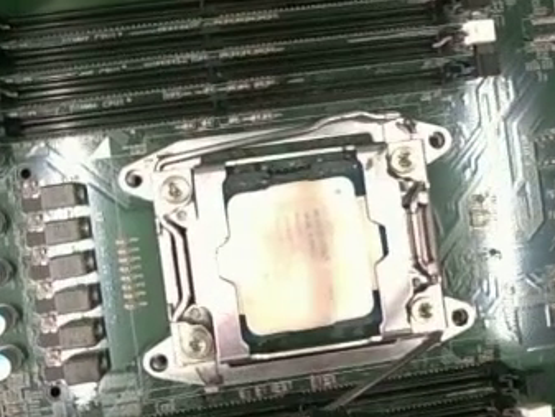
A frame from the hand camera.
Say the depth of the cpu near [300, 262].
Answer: 19.6 centimetres
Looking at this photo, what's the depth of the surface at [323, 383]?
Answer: 20.5 centimetres
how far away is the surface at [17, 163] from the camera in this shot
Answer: 20.2 centimetres
